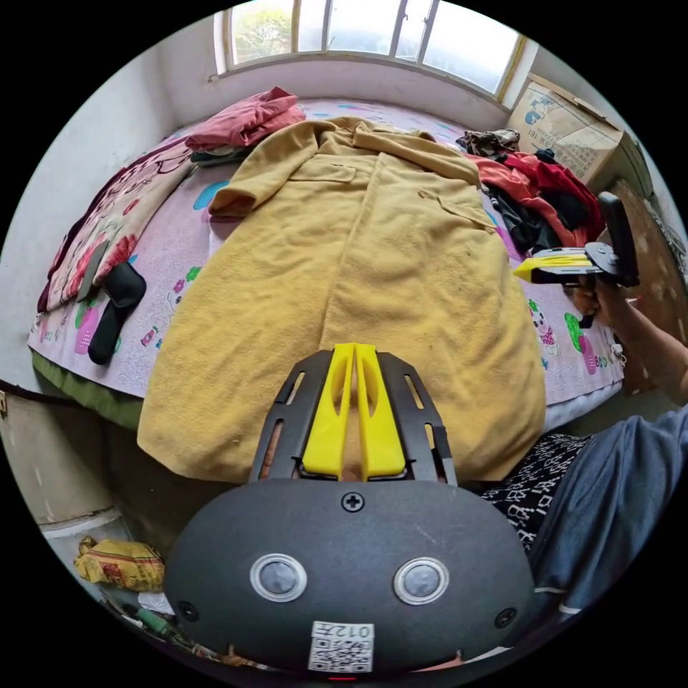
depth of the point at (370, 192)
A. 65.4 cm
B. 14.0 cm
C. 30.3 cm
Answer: C.
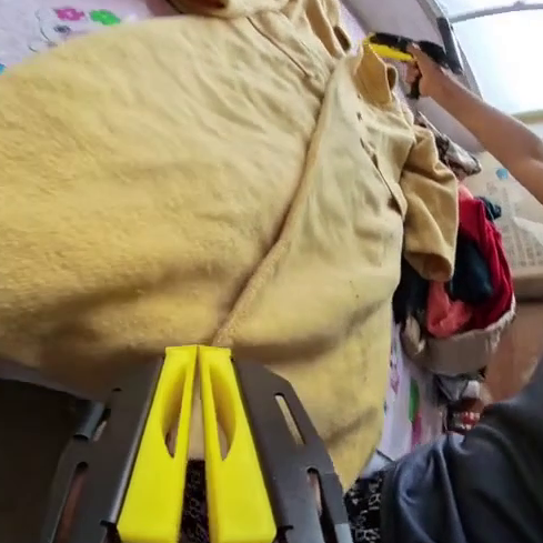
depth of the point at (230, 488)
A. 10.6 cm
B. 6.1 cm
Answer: B.
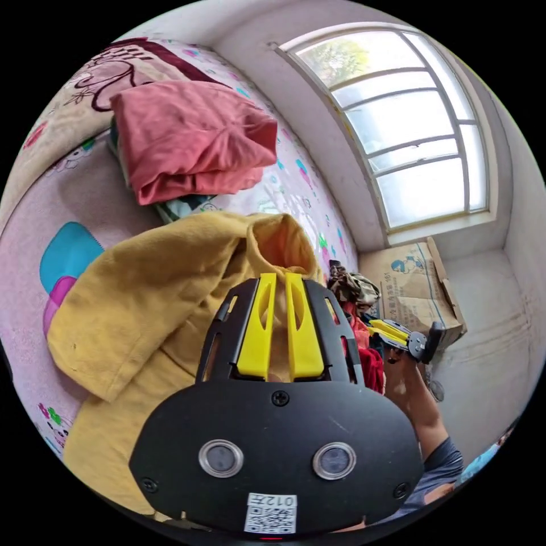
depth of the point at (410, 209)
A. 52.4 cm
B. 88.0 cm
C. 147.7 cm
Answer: C.
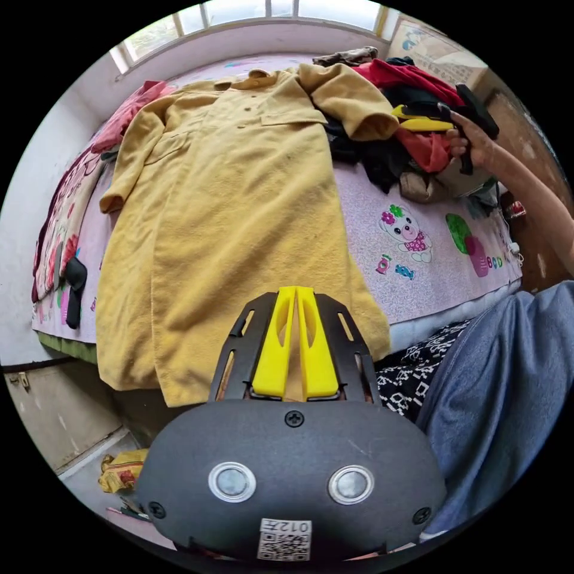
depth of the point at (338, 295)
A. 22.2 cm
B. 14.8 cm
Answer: A.
